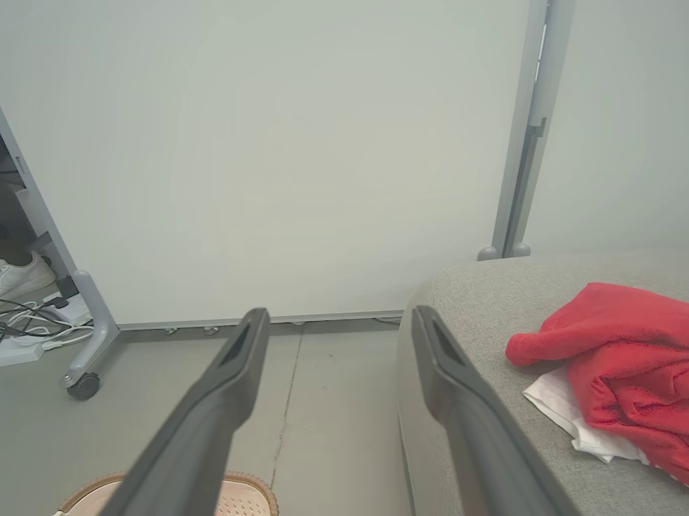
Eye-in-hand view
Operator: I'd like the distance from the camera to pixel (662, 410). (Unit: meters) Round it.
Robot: 0.22 m
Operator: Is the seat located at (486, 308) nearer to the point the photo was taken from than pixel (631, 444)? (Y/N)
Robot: N
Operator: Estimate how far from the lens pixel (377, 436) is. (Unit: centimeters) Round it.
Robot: 66 cm
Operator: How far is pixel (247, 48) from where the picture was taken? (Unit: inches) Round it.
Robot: 25 in
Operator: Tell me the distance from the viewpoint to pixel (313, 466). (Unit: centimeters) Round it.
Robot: 61 cm
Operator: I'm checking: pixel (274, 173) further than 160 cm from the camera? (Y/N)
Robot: N
